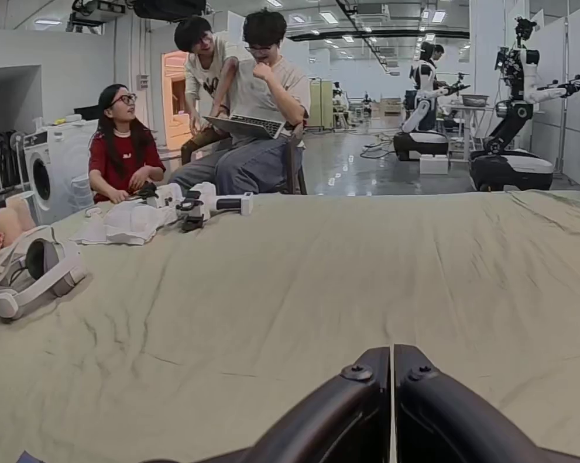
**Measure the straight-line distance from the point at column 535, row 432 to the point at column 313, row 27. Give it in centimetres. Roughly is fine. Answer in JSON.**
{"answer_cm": 844}

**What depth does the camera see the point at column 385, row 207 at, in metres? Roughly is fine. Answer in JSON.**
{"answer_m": 0.92}

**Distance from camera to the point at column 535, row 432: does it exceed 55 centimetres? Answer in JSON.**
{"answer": false}

